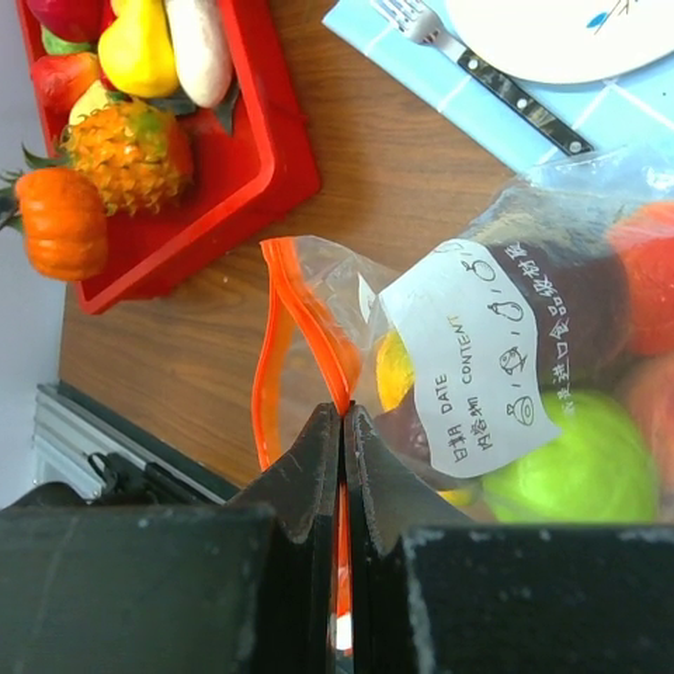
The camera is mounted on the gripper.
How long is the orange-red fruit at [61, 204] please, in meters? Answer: 0.075 meters
